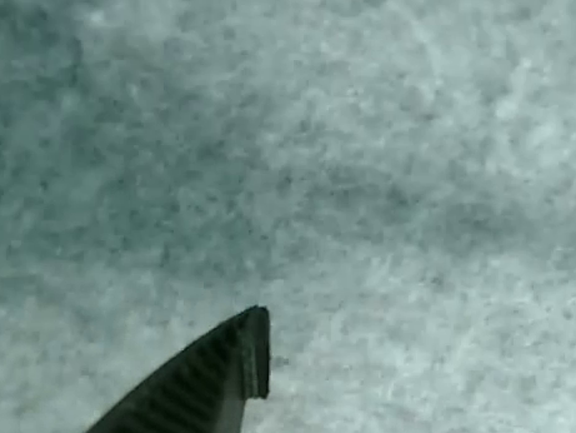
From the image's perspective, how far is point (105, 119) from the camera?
0.125 m

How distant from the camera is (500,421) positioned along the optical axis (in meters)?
0.138

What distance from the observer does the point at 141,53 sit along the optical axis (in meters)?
0.121

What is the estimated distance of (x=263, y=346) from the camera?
0.119 metres

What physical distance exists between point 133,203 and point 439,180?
69 millimetres

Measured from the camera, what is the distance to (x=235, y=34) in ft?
0.390

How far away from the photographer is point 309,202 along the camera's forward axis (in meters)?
0.126

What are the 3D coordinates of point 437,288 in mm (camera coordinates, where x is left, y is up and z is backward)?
(-35, -17, -130)

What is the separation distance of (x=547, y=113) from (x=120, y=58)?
0.092 m

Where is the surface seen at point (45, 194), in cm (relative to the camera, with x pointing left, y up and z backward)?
(5.4, 0.5, -13.0)

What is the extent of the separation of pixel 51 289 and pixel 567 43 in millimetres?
128

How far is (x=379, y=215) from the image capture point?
126mm

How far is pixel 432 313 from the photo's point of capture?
0.132m

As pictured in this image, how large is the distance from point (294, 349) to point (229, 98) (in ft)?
0.199

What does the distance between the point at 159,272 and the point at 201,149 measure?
31 millimetres

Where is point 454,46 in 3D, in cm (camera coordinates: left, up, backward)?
(-3.5, 3.6, -11.7)

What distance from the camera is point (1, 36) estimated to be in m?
0.122
